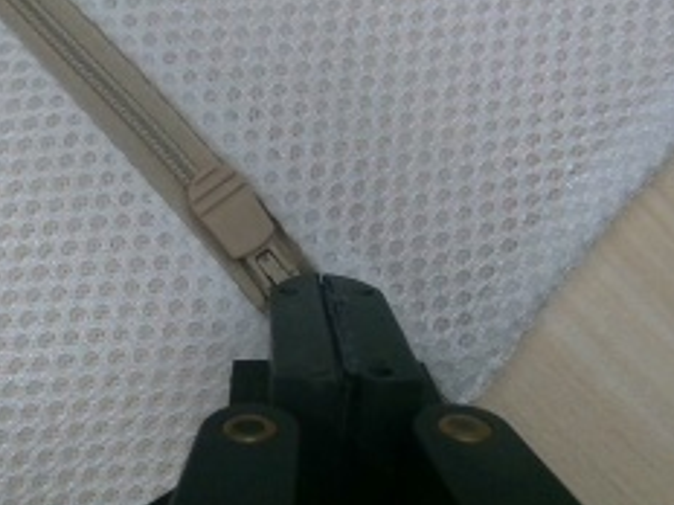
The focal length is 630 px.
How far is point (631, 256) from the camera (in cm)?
12.1
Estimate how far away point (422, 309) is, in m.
0.108
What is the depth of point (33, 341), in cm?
10.7
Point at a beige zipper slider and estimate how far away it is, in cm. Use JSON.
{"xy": [225, 213], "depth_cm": 11.2}
